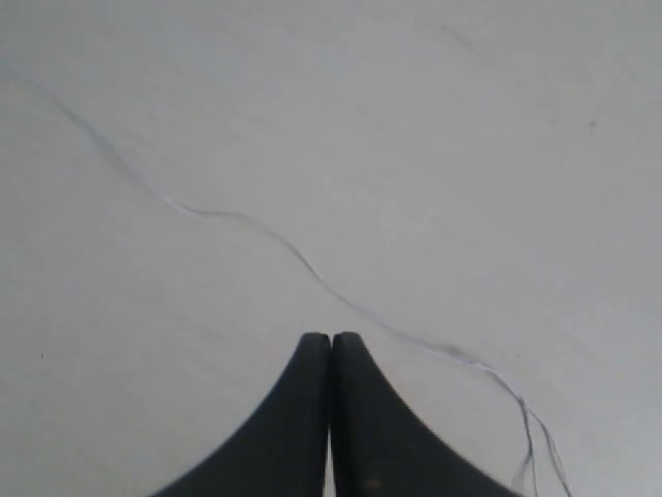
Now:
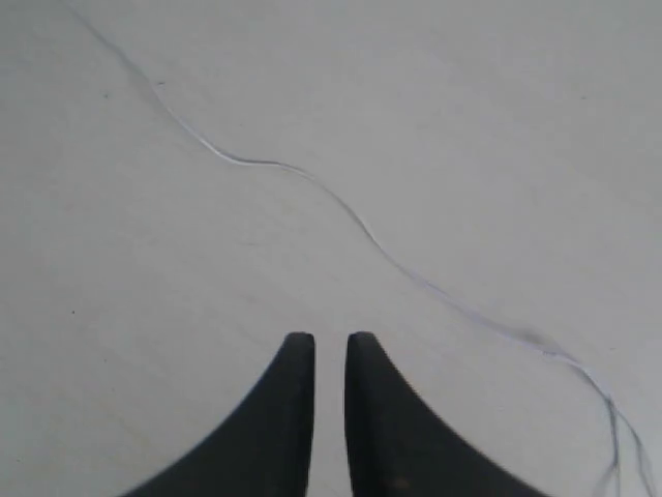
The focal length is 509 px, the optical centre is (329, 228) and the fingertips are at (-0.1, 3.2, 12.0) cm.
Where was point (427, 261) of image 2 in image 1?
[362, 289]
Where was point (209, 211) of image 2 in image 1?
[169, 258]
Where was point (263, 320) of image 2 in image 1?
[221, 352]
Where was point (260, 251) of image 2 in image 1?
[216, 291]
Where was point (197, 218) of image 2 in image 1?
[158, 265]
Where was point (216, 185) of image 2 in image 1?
[175, 235]
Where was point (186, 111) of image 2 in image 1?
[147, 171]
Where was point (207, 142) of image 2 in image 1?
[166, 197]
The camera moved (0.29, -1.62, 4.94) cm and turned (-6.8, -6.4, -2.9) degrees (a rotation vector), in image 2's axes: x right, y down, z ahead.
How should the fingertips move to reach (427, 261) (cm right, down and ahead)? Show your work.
Match in image 1: (362, 289)
Lens distortion: small
Without the rotation = (362, 289) rotated by (6.8, 6.4, 2.9) degrees = (418, 232)
Shift in y = 232 − 261 = -29 px
Pixels from centre = 232 − 228 = 4 px
Depth = (focal length × move down − pixels from centre × move ahead) / shift = (509 × (-1.62) − 4 × 4.94) / (-29) = (-824.58 − 19.76) / (-29) = -844.34 / (-29) = 29.1 cm
Right of the camera = (x − centre x) × depth / focal length = (427 − 329) × 29.1 / 509 = 5.6 cm
Down from the camera = (y − centre y) × depth / focal length = (261 − 228) × 29.1 / 509 = 1.9 cm
From the fingertips = (right, down, depth) − fingertips = (5.6, 1.9, 29.1) − (-0.1, 3.2, 12.0) = (5.7, -1.3, 17.1) cm
Between the fingers? no
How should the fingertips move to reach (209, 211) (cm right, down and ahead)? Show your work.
Match in image 1: (169, 258)
Lens distortion: small
Without the rotation = (169, 258) rotated by (6.8, 6.4, 2.9) degrees = (230, 191)
Shift in x = 230 − 209 = 21 px
Pixels from centre = 230 − 329 = -99 px
Depth = (focal length × move right − pixels from centre × move ahead) / shift = (509 × 0.29 − (-99) × 4.94) / 21 = (147.61 − (-489.06)) / 21 = 636.67 / 21 = 30.3 cm
Right of the camera = (x − centre x) × depth / focal length = (209 − 329) × 30.3 / 509 = -7.1 cm
Down from the camera = (y − centre y) × depth / focal length = (211 − 228) × 30.3 / 509 = -1.0 cm
From the fingertips = (right, down, depth) − fingertips = (-7.1, -1.0, 30.3) − (-0.1, 3.2, 12.0) = (-7.0, -4.2, 18.3) cm
Between the fingers? no
